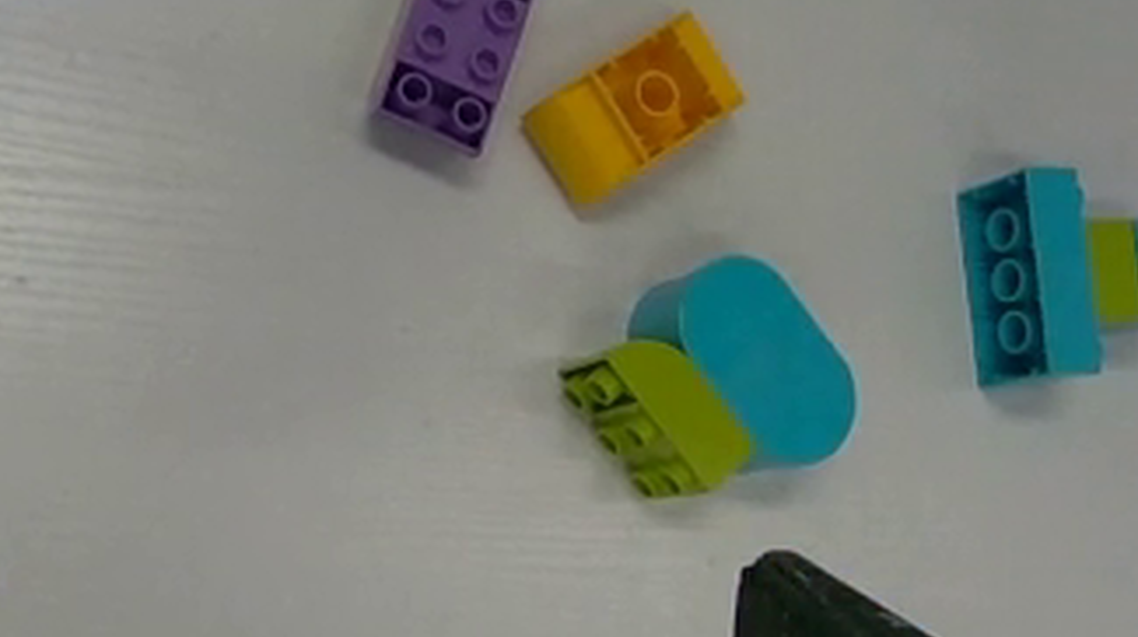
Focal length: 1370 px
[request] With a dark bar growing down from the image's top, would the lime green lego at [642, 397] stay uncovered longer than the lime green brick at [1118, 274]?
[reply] yes
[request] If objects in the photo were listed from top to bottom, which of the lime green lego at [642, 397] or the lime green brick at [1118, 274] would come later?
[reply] the lime green lego
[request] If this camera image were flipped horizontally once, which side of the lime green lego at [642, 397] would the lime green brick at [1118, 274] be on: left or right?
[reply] left
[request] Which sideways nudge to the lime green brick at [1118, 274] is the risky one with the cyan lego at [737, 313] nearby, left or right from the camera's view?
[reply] left
